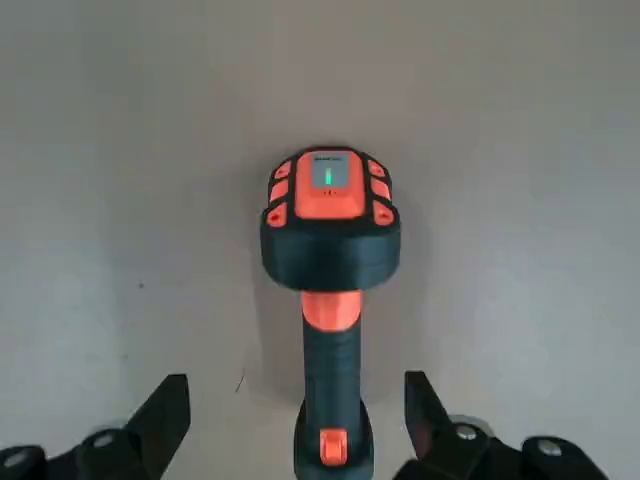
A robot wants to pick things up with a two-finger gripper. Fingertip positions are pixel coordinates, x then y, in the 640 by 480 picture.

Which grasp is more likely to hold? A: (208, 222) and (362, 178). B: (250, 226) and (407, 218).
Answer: B

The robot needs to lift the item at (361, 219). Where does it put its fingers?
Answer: [[241, 215], [416, 213]]

